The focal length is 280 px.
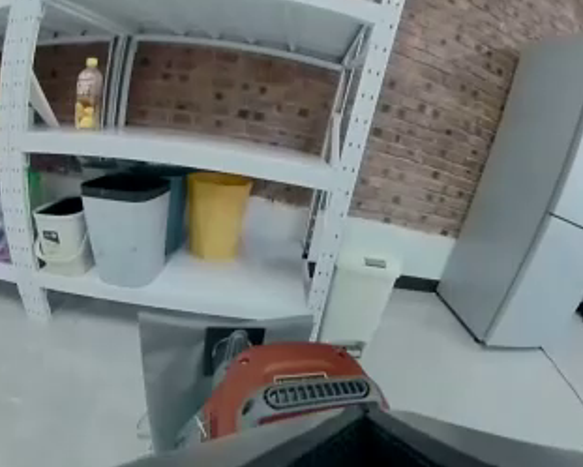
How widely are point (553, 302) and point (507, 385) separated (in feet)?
1.52

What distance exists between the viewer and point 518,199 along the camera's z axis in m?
0.96

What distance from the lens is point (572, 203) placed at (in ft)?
2.44

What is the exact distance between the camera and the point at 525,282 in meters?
0.86

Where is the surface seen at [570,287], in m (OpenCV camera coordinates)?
(1.241, 0.209, 0.866)

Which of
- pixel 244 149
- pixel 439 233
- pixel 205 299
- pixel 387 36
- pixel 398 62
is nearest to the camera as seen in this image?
pixel 387 36

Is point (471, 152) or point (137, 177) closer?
point (137, 177)

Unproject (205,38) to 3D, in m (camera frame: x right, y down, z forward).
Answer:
(-0.376, -0.791, 1.080)

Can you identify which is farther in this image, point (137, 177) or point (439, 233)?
point (439, 233)

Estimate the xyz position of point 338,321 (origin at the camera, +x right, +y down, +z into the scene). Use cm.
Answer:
(13.9, 27.3, 83.8)

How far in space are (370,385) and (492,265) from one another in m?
1.15

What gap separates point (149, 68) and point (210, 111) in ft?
1.17

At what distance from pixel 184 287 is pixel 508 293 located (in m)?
1.21

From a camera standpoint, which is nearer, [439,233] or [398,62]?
[398,62]

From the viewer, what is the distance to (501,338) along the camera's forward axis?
0.96 metres

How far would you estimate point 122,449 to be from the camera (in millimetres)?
528

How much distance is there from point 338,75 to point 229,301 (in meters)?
1.04

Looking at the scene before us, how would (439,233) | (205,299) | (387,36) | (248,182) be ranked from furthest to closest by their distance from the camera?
1. (439,233)
2. (248,182)
3. (205,299)
4. (387,36)

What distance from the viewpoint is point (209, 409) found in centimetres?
25.4

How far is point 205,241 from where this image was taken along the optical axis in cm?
100.7

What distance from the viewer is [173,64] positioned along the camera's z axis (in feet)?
3.91

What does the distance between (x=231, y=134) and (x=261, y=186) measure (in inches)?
10.74

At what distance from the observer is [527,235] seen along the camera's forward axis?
0.87 meters
